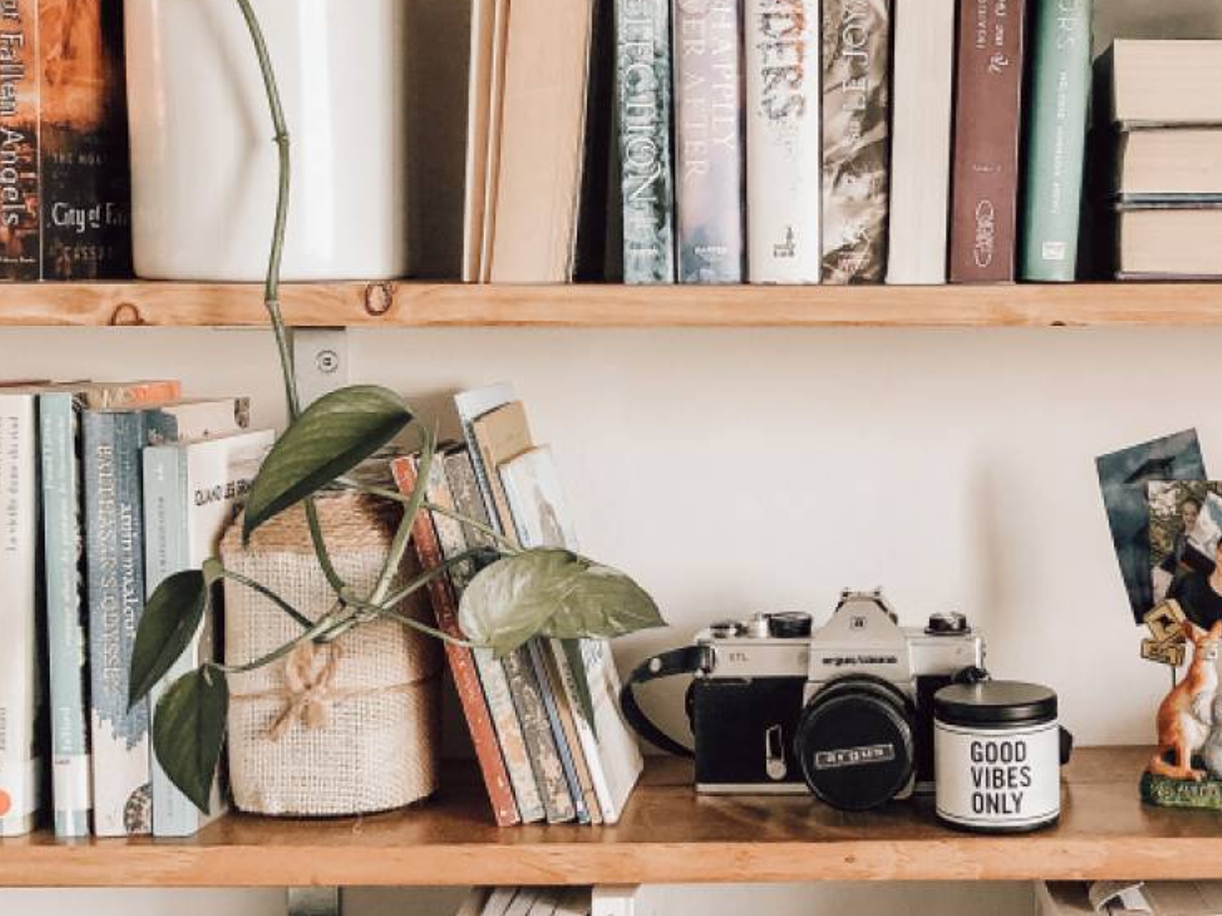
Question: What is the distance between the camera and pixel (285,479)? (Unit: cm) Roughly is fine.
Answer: 114 centimetres

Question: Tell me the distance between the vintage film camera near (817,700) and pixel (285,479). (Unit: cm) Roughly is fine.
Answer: 27 centimetres

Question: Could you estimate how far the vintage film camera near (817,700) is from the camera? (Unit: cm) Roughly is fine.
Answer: 124 centimetres

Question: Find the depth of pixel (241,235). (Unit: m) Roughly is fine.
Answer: 1.18 metres

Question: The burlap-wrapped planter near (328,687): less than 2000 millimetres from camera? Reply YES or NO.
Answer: YES

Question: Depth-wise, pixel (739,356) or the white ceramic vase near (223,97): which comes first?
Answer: The white ceramic vase near (223,97)

